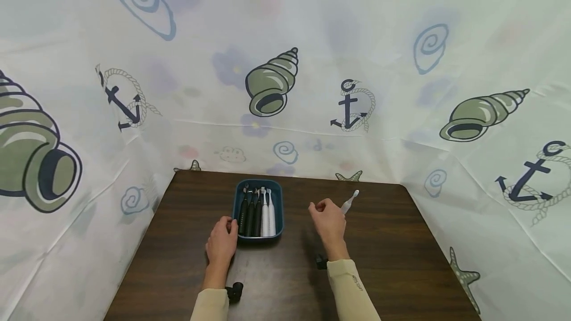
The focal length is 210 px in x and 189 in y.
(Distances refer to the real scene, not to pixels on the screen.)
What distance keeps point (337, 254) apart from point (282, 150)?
44.7 cm

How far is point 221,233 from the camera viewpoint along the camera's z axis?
1.939 feet

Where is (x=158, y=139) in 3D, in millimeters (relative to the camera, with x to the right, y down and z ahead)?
(-438, -80, 705)

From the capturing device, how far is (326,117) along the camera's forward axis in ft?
2.30

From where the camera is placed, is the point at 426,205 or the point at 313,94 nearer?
the point at 313,94

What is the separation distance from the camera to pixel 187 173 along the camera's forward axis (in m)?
0.82

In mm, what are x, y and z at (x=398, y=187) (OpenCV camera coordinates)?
(505, 142, 1020)

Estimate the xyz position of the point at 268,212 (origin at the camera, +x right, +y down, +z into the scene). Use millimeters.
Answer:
(-83, 199, 748)

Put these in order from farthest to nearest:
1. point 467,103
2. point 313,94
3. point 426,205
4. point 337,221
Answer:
point 426,205
point 467,103
point 313,94
point 337,221

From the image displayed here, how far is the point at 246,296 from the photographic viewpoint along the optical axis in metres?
0.58

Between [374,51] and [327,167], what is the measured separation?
0.50 metres

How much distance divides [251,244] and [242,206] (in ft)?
0.46

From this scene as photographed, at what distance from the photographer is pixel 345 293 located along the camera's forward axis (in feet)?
1.50

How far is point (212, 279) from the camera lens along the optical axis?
50.6cm

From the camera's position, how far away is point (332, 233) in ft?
1.81

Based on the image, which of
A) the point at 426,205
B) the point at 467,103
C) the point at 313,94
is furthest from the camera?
the point at 426,205

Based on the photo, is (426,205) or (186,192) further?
(426,205)

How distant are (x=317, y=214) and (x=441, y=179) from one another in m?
0.54

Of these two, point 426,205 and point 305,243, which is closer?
point 305,243

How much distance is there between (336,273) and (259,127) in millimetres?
524

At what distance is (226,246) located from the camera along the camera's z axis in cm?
57.0

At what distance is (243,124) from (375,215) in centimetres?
66.6

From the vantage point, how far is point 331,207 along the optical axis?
600 mm
